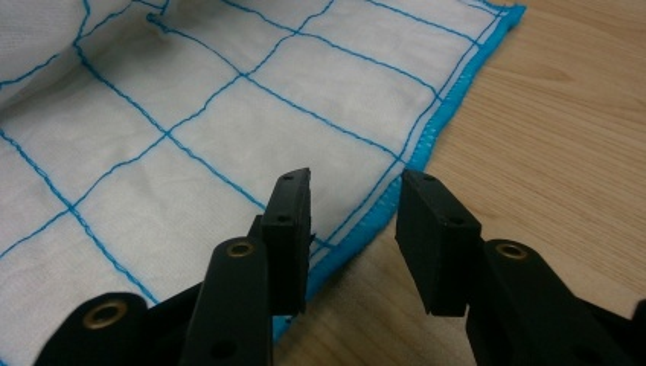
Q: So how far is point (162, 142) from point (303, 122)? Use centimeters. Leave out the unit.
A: 6.2
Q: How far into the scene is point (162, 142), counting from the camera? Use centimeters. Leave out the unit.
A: 14.3
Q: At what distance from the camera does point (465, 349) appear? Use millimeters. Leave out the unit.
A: 100
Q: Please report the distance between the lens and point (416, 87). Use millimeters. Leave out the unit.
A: 159
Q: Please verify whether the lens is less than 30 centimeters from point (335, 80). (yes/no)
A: yes
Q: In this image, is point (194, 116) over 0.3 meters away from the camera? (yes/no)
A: no
